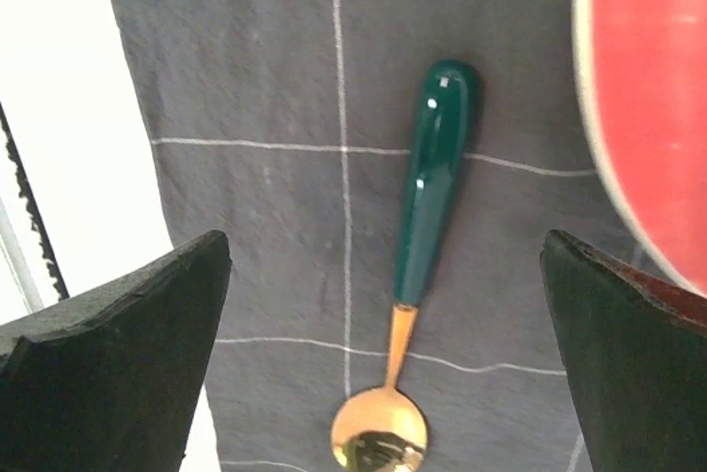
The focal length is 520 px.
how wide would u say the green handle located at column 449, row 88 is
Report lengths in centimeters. 1.4 centimeters
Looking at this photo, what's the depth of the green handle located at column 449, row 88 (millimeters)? 143 millimeters
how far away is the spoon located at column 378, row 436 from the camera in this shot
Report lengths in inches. 8.7 inches
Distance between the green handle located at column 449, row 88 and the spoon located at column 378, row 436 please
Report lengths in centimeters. 15.6 centimeters
